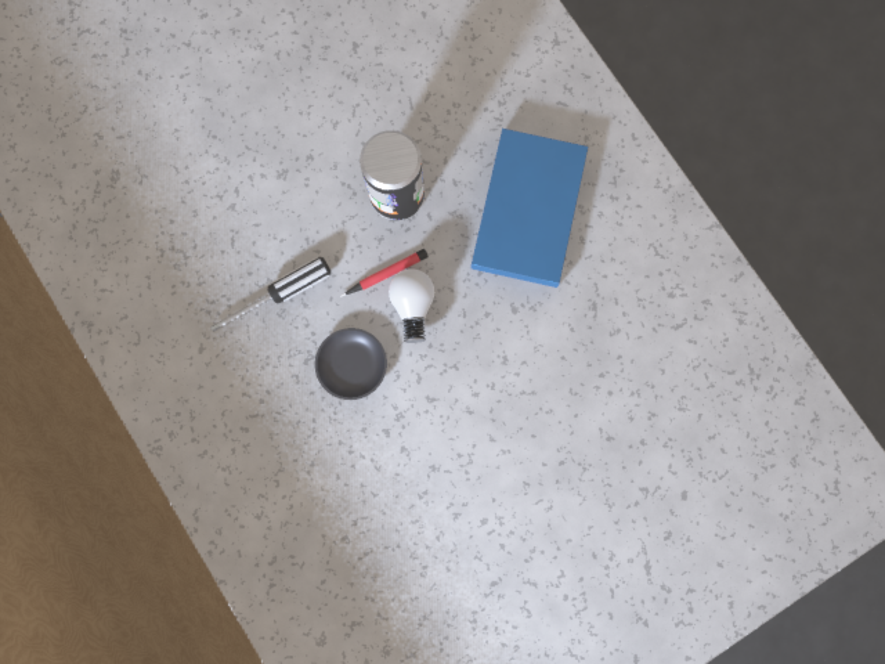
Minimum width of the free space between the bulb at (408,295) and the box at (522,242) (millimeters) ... 50
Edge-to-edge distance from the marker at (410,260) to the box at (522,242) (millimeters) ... 52
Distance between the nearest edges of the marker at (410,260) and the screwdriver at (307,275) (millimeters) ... 26
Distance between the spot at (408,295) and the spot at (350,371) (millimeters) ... 116
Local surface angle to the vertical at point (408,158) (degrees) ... 90
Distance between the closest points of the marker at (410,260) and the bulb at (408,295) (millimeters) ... 11
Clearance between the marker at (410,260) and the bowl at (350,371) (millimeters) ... 41
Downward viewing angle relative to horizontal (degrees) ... 81
